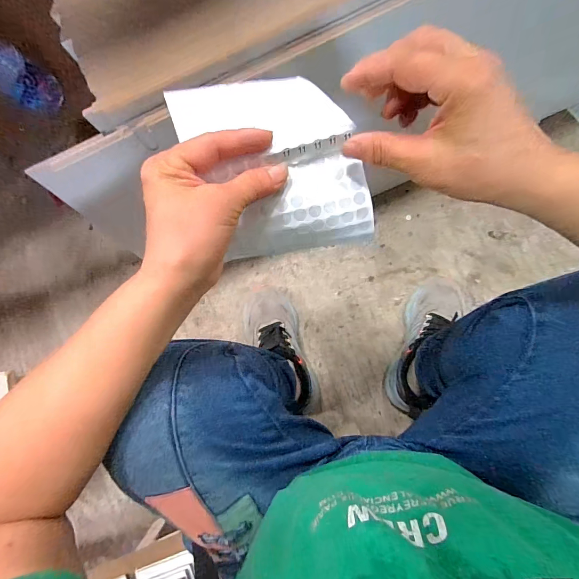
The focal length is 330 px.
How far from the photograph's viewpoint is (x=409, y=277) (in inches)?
26.13

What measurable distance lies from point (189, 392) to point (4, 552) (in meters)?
0.128

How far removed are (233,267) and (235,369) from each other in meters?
0.442

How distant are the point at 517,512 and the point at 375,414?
45.4 centimetres

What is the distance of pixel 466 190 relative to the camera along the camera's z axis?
0.202m

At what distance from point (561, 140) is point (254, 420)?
84.1cm

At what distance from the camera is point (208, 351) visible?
30.3 centimetres

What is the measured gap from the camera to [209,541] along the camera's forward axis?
29.8 centimetres

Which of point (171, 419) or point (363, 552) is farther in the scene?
point (171, 419)

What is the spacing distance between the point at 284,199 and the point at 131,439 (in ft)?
0.682

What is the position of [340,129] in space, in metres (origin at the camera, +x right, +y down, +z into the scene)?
(0.037, -0.116, 0.242)

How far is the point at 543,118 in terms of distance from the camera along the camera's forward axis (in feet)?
2.268

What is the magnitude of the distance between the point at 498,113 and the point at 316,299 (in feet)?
1.725

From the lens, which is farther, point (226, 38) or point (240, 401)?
point (226, 38)

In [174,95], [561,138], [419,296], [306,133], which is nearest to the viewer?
[306,133]

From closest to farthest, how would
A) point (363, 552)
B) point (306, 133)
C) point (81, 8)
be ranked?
point (363, 552), point (306, 133), point (81, 8)

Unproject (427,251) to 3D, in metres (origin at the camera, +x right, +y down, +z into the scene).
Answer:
(0.284, -0.077, 0.690)

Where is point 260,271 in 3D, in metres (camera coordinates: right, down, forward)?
(-0.060, -0.038, 0.700)

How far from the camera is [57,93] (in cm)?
62.7

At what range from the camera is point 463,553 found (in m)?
0.183

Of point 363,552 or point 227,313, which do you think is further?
point 227,313

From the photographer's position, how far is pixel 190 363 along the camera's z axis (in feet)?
0.900

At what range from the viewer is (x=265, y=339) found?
23.81 inches
